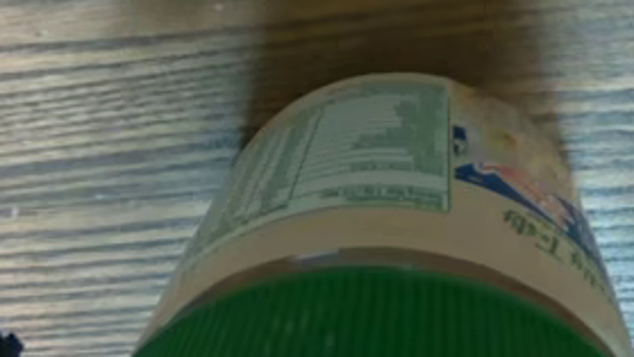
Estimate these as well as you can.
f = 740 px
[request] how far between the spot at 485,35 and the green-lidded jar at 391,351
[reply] About 2.9 inches, straight-line.
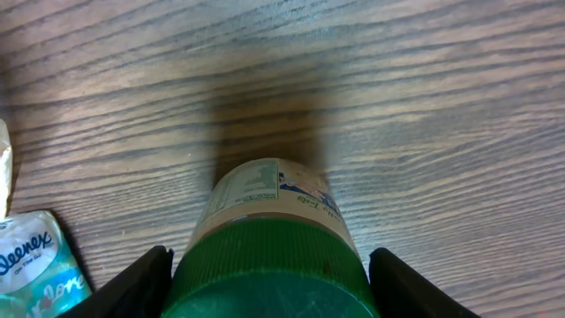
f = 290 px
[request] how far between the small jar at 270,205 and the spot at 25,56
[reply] About 5.3 inches, straight-line.
